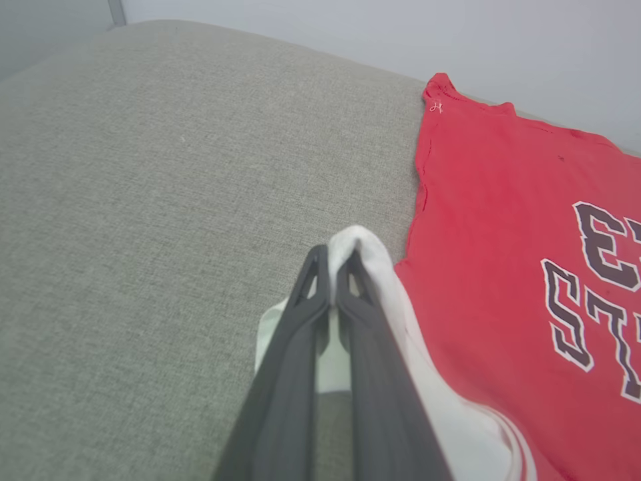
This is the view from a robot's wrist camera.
**Question:** Let me know whether the point at (196, 248) is farther from the camera than 11 inches.
**Answer:** No.

**Question:** Let me know whether the point at (5, 215) is farther from the camera than 14 inches.
**Answer:** No.

**Question:** Let me know whether the point at (581, 108) is farther from the camera than 40 inches.
**Answer:** No.

**Question:** Let me know whether the point at (89, 174) is farther from the camera than 20 inches.
**Answer:** No.

**Question:** Let me know whether the point at (463, 308) is farther from the camera than 3 inches.
**Answer:** Yes.

